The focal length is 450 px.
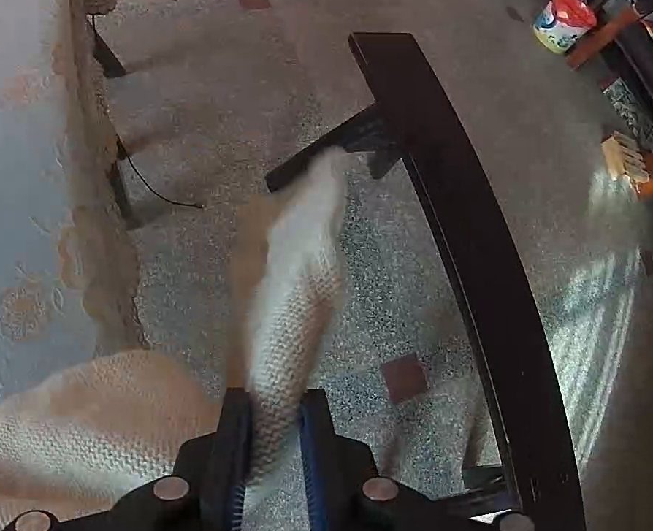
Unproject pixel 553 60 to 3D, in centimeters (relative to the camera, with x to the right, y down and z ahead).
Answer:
(97.7, -86.5, 161.2)

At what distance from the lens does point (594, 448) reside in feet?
3.609

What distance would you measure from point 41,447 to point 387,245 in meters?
0.988

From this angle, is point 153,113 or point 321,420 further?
point 153,113

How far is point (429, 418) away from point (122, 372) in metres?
0.944

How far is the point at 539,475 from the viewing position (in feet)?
1.627

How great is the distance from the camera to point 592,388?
1.154m

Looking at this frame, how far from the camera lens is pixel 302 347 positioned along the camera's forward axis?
0.354 feet

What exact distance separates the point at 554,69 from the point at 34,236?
196.8 centimetres

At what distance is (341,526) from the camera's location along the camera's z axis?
67 mm

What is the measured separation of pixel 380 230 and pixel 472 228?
1.615ft

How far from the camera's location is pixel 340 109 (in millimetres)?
1157

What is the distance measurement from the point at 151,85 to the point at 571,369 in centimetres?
136.8

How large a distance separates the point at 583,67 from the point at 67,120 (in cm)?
217.9

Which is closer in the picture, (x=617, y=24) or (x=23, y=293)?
(x=23, y=293)

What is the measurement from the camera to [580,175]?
4.619 feet

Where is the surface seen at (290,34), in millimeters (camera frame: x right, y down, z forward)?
(-90, -673, 1204)

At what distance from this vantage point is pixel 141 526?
2.33 inches

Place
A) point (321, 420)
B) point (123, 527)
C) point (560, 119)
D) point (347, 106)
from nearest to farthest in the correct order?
point (123, 527) < point (321, 420) < point (347, 106) < point (560, 119)

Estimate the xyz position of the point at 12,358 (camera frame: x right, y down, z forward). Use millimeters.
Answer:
(-102, 30, 120)

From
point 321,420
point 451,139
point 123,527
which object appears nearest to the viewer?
point 123,527

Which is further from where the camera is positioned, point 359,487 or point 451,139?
point 451,139

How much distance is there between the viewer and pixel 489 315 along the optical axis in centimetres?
54.9
